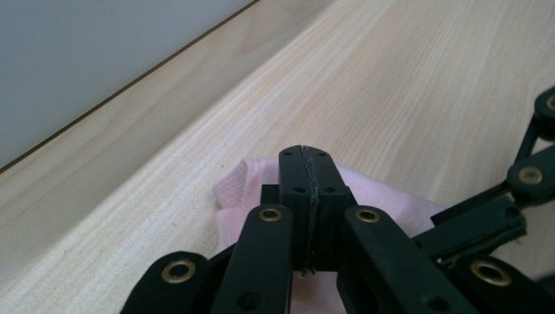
Which lies at a shorter distance from the camera: the point at (x=313, y=25) or the point at (x=473, y=132)?

The point at (x=473, y=132).

Which lies at a shorter distance from the camera: the point at (x=423, y=194) or the point at (x=435, y=100)?

The point at (x=423, y=194).

Which lies at a shorter distance from the camera: the point at (x=470, y=249) or the point at (x=352, y=160)?

The point at (x=470, y=249).

Give me the range from the camera to the point at (x=223, y=224). No need to be exact.

117 mm.

